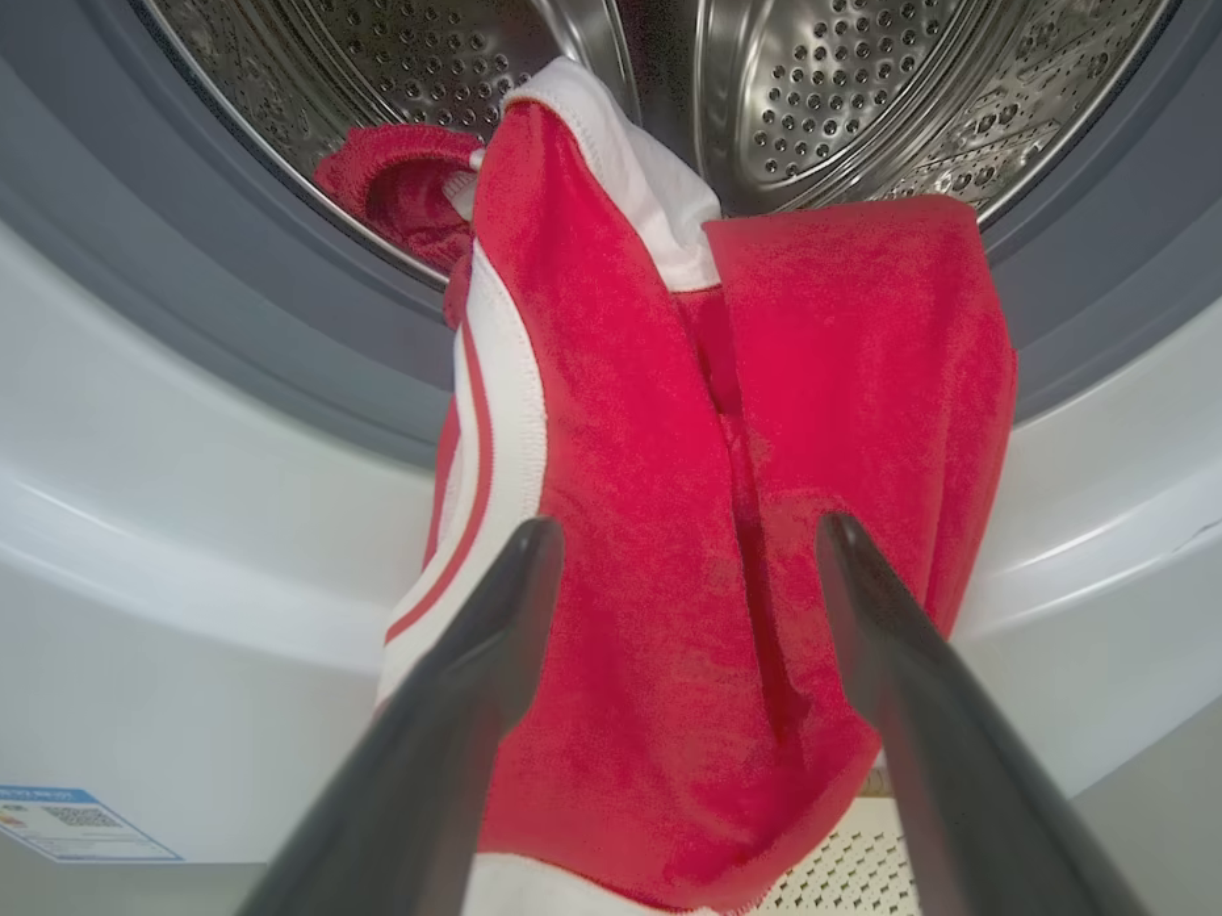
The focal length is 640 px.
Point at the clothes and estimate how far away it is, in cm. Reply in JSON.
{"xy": [687, 496], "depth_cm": 17.6}
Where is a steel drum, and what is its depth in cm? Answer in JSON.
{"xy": [845, 75], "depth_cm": 42.6}
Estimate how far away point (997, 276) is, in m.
0.204
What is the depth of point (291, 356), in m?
0.155
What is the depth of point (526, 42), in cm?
41.0
